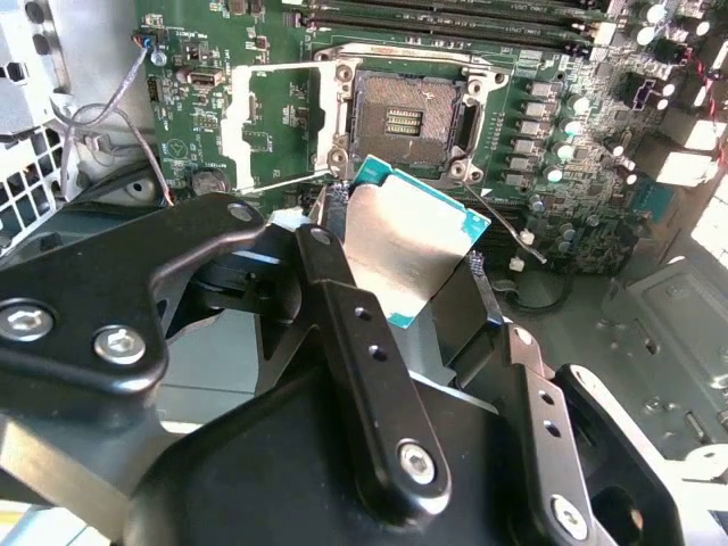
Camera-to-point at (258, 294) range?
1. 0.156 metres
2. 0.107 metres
2
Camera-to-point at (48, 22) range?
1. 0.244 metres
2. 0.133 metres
1
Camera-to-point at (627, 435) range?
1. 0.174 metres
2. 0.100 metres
2
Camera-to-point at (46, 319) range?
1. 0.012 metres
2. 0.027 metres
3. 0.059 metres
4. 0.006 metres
3
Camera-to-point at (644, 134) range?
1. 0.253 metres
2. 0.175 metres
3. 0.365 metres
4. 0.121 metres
1
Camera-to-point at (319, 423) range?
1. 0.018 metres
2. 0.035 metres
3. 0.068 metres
3
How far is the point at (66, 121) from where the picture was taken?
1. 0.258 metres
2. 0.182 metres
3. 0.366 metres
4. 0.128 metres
1
